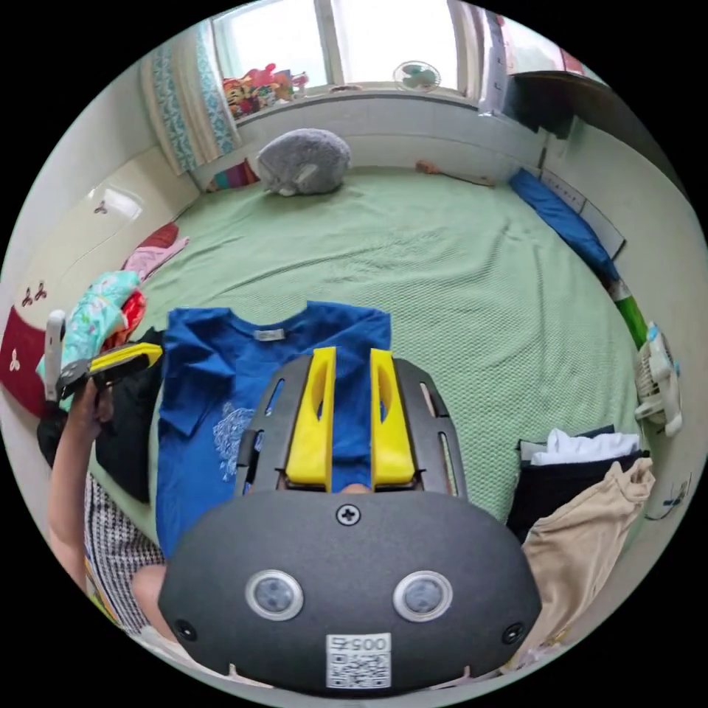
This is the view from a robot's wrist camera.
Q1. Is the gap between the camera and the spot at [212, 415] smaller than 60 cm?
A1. yes

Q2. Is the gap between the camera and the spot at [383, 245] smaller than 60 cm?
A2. yes

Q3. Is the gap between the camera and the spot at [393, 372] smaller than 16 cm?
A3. yes

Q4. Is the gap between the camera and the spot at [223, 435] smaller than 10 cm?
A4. no

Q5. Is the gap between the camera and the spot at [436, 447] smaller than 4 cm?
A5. no

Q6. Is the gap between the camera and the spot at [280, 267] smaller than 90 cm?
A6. yes

